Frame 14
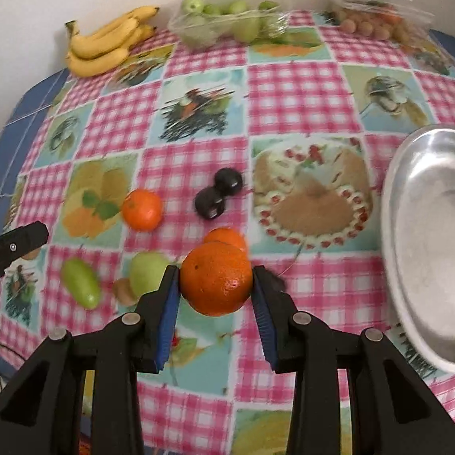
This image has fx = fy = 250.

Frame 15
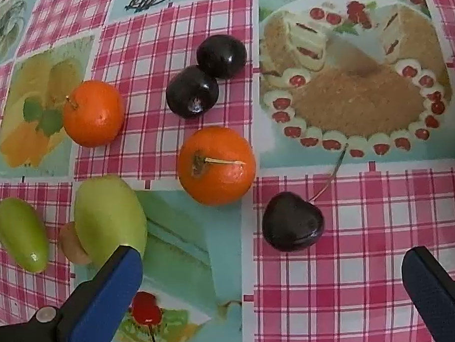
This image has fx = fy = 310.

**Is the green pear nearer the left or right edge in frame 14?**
left

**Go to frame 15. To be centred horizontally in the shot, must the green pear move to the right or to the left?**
right

